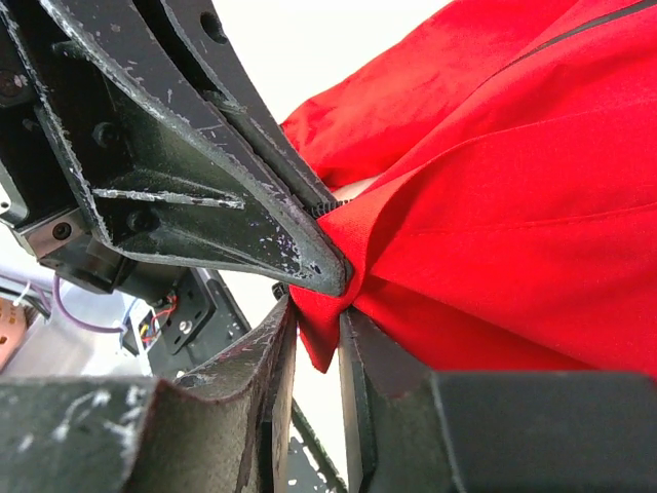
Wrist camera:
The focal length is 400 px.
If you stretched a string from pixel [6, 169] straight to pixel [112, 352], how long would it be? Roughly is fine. Around 46 centimetres, point to point.
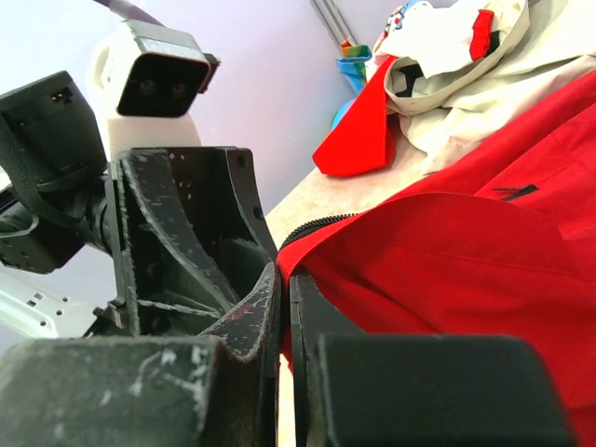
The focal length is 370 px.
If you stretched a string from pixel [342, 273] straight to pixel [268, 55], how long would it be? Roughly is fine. Around 78 centimetres, point to point.
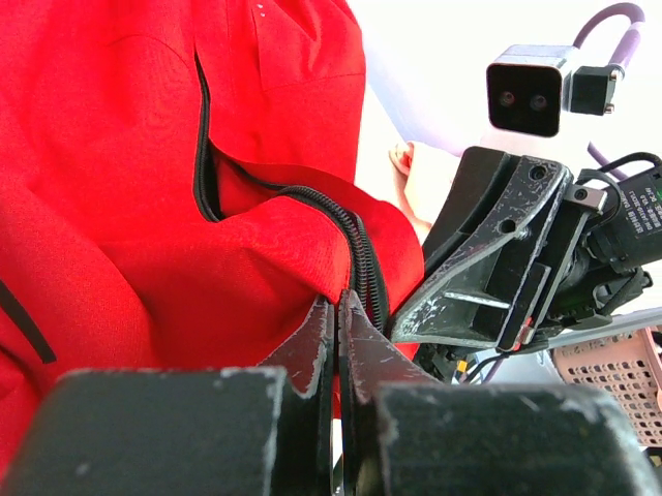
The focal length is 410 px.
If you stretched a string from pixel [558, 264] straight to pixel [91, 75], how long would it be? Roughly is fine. Around 27 centimetres, point to point.
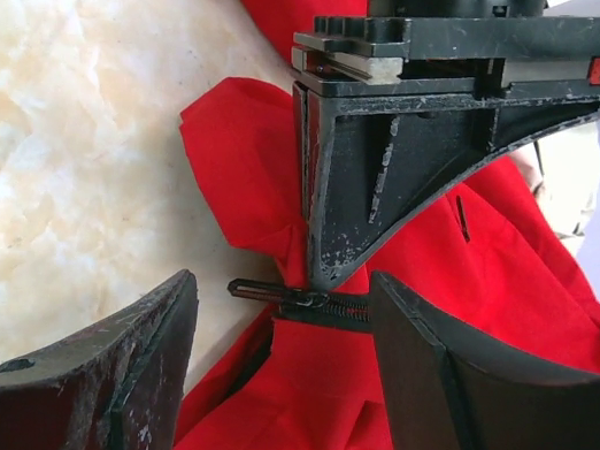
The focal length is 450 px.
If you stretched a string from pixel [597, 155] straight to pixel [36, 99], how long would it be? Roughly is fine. Around 68 centimetres, point to point.
